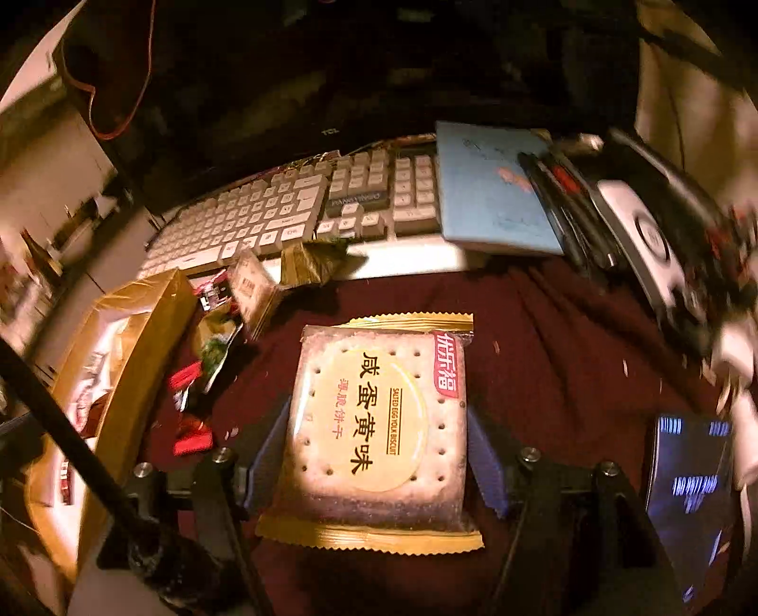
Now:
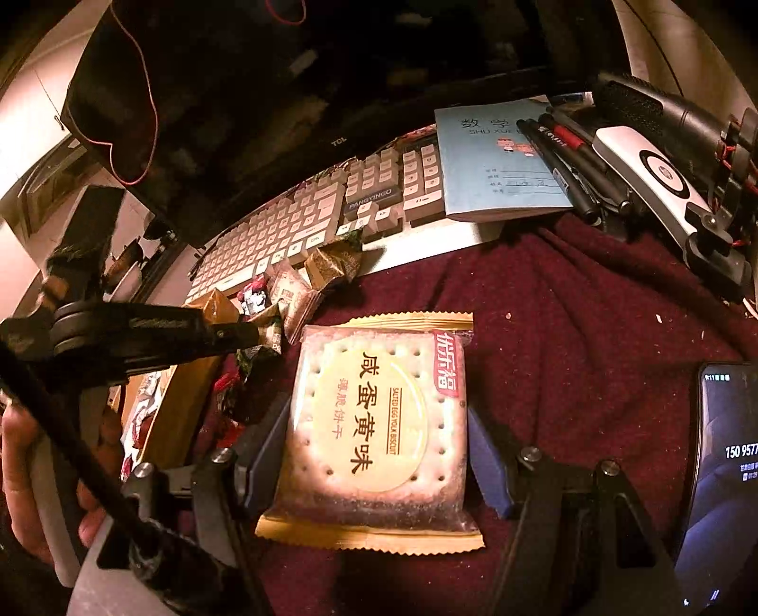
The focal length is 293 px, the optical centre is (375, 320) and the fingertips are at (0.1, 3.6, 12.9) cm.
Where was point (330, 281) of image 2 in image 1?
[304, 282]
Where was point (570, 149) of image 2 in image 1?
[567, 195]
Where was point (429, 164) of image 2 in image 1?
[423, 176]
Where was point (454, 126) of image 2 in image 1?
[456, 144]
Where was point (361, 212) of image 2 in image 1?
[346, 212]
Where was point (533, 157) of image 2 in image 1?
[531, 195]
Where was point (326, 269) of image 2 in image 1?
[303, 268]
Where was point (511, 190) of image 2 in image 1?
[507, 224]
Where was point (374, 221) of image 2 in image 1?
[360, 225]
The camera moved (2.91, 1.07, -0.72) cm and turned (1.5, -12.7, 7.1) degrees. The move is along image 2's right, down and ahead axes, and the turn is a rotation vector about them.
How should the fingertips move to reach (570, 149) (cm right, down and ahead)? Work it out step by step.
In image 1: (567, 195)
Lens distortion: too large to triangulate
Depth: about 14.6 cm
Right of the camera: about 13.8 cm
Down from the camera: about -12.1 cm
Offset = (right, down, depth) - fingertips = (13.8, -12.1, 14.6) - (0.1, 3.6, 12.9) = (13.7, -15.7, 1.7) cm
Would closing now pinch that exact spot? no
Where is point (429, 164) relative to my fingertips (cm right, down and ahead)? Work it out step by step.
In image 1: (423, 176)
Lens distortion: too large to triangulate
Depth: about 22.6 cm
Right of the camera: about 4.7 cm
Down from the camera: about -13.6 cm
Offset = (right, down, depth) - fingertips = (4.7, -13.6, 22.6) - (0.1, 3.6, 12.9) = (4.6, -17.2, 9.7) cm
Would closing now pinch that exact spot? no
